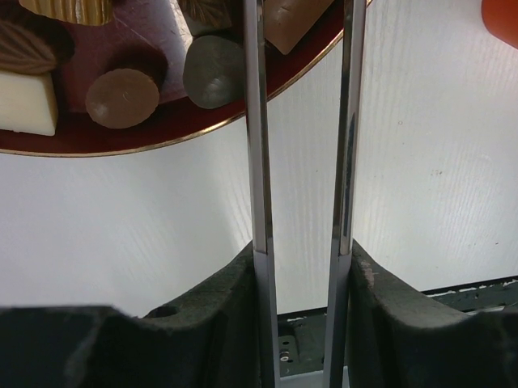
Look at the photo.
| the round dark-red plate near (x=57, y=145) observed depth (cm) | 16 |
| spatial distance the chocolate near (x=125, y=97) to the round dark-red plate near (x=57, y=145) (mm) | 41 |
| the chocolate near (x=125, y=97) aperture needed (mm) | 31 |
